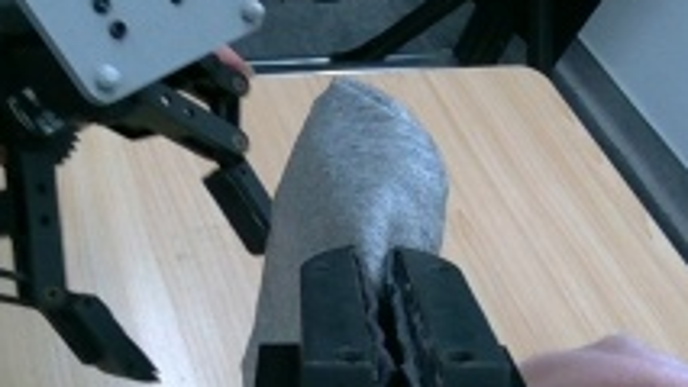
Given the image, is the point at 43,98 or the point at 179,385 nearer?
the point at 43,98

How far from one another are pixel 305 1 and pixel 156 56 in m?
1.56

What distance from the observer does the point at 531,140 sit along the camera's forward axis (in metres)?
0.63

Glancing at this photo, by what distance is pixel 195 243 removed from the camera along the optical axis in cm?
45.6

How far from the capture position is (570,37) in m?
1.57

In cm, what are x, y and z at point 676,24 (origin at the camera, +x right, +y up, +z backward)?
(71.9, 36.3, -158.7)

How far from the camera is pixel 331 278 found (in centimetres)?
9.8

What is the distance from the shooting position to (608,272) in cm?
54.7

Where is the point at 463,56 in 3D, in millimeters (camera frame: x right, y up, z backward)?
(284, 324, -1730)

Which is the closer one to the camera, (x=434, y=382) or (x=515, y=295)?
(x=434, y=382)

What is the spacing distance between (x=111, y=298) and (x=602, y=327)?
34.1cm

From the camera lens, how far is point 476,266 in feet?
1.68

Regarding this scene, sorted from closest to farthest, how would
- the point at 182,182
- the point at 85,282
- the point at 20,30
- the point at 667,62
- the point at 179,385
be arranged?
the point at 20,30, the point at 179,385, the point at 85,282, the point at 182,182, the point at 667,62

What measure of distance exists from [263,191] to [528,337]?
26.8 centimetres

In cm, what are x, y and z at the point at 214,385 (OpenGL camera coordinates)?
(-7.4, -11.1, -39.2)

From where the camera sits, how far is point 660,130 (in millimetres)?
1650

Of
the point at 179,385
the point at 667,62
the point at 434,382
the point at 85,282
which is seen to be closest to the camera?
the point at 434,382

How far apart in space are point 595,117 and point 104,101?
1.72 metres

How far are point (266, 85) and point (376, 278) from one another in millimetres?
483

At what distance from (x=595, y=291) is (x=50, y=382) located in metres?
0.39

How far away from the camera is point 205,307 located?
424mm

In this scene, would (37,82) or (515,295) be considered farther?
(515,295)

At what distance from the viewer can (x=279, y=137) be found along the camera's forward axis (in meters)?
0.54
